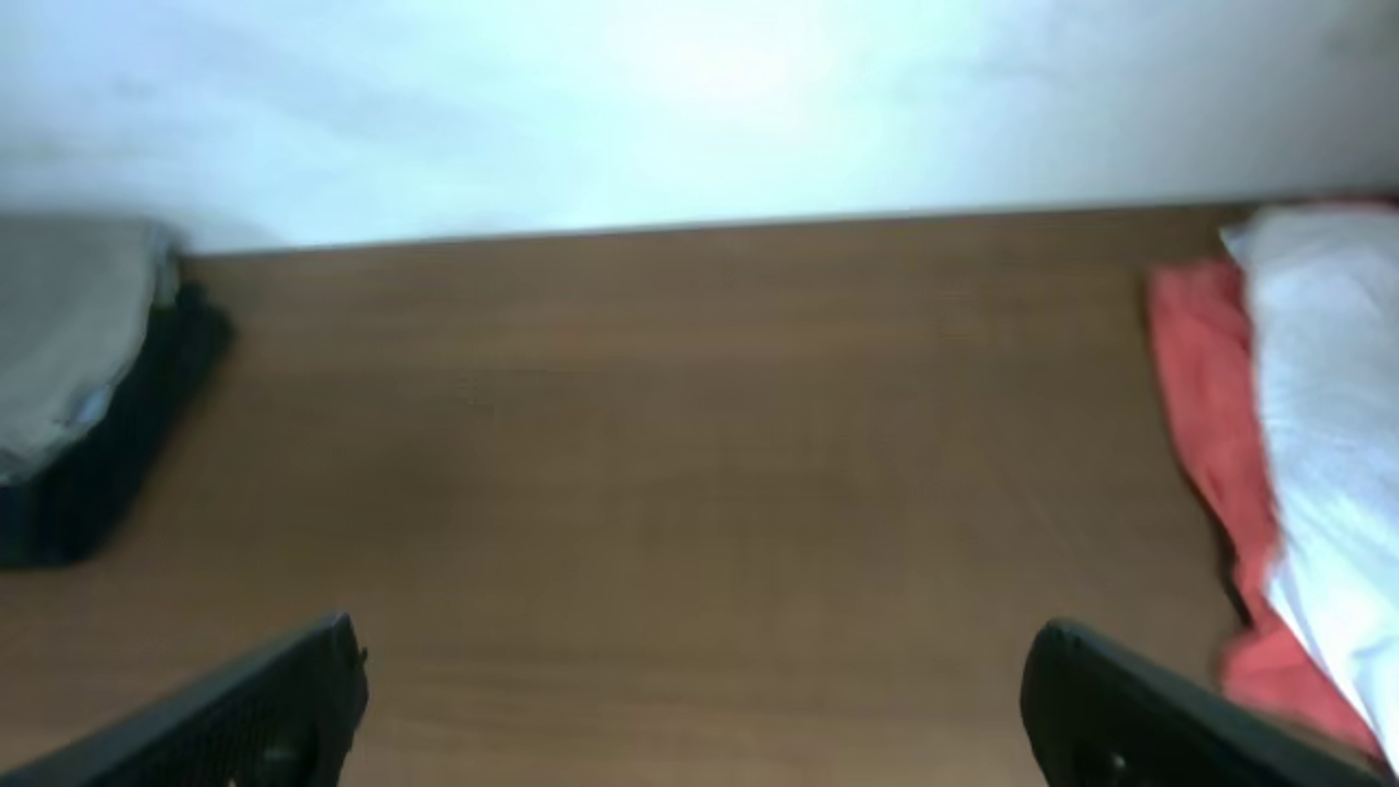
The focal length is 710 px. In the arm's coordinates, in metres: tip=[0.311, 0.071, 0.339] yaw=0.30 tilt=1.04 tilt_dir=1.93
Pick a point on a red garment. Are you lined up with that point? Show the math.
Red garment: pixel (1275, 680)
Going straight down, the gripper lands: below the picture
Gap right in the picture ≈ 0.283 m
Gap up in the picture ≈ 0.064 m
Picture right, in the arm's axes = (cos(yaw), sin(yaw)) = (cos(0.30), sin(0.30)) = (0.955, 0.296)
Picture up, in the arm's axes = (-sin(yaw), cos(yaw)) = (-0.296, 0.955)
Move = gap right · picture right + gap up · picture up = 0.283 · (0.955, 0.296) + 0.064 · (-0.296, 0.955) = (0.251, 0.145) m
Target = tip + move = (0.311, 0.071) + (0.251, 0.145) = (0.562, 0.216) m
Distance to move = √(0.251² + 0.145²) = 0.290 m
Lined up (within 0.02 m)? 0.290 ≥ 0.02, so no
